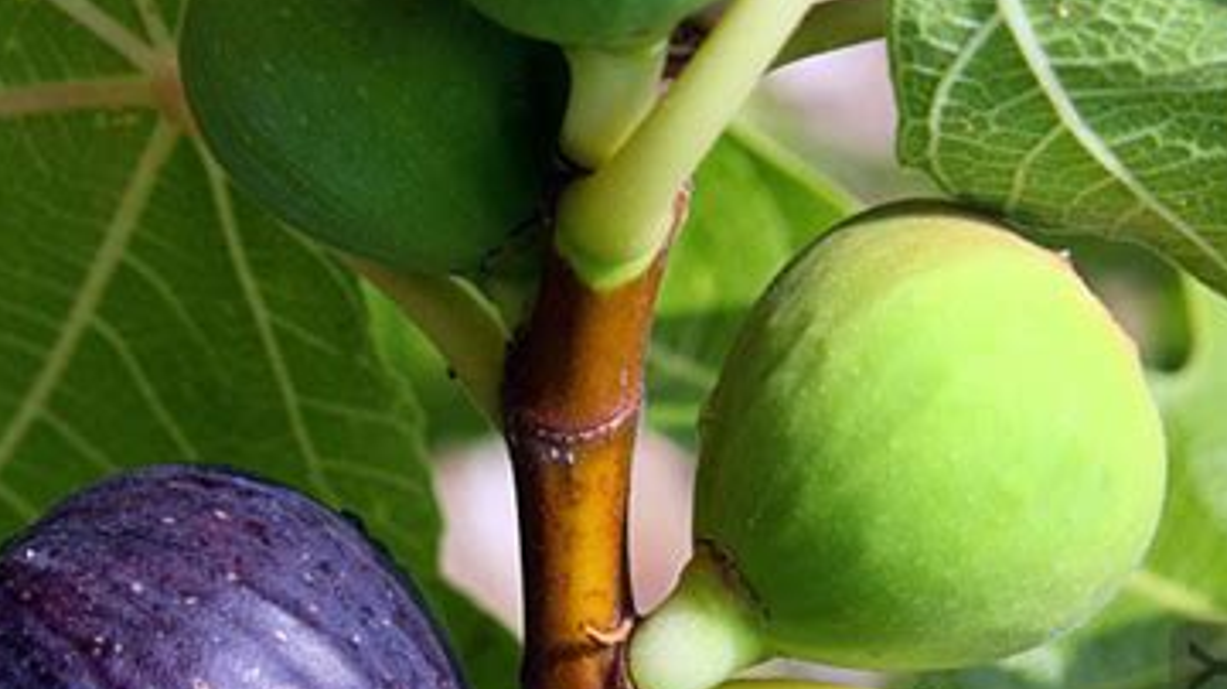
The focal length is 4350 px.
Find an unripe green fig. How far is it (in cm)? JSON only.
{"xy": [911, 458], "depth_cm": 31.9}
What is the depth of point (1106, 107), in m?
0.356
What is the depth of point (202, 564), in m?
0.328
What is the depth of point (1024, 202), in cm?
36.1
